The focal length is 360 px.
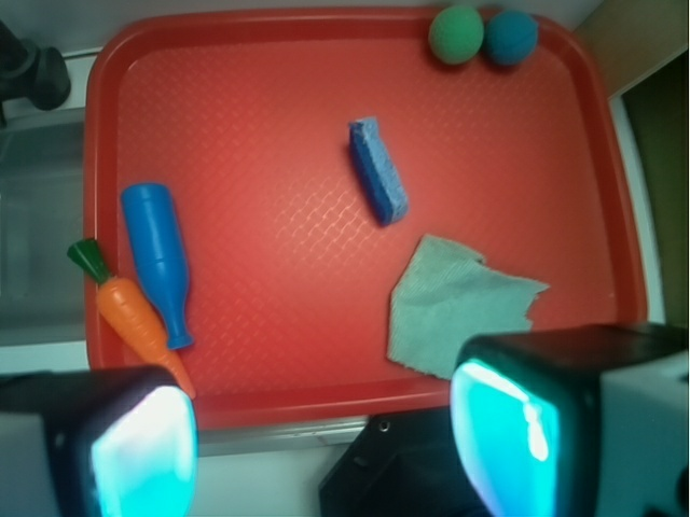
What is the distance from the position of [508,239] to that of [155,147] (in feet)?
0.884

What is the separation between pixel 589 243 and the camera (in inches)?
10.63

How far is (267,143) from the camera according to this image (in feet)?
0.848

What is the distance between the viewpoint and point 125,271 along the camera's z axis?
240 millimetres

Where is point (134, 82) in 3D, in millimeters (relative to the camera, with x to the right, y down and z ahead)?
(-146, -136, 256)

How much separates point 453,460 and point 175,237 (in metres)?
0.225

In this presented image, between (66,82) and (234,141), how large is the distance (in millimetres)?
139

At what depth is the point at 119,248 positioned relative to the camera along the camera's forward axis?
24.2 cm

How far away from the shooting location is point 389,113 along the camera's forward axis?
268mm

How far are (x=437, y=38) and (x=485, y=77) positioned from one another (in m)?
0.054

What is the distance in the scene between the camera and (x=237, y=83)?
262 mm

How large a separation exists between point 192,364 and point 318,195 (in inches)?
5.79

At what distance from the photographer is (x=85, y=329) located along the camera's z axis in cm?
22.8

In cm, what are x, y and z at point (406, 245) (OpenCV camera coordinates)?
(5.7, -1.4, 25.8)

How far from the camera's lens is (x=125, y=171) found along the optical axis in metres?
0.249

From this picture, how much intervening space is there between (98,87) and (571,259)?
0.377m

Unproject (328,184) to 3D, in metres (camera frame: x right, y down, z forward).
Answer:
(0.000, -0.057, 0.259)

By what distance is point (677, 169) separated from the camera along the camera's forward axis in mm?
258
